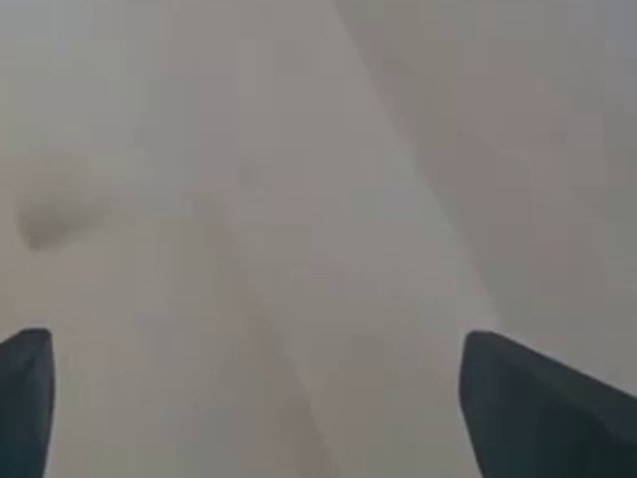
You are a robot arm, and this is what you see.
estimated depth of the spot at pixel [507, 49] - 17.6 centimeters
the spot at pixel [198, 37] to the spot at pixel [454, 162] dist - 6.8 centimeters
the spot at pixel [454, 162] depth value - 17.3 centimeters
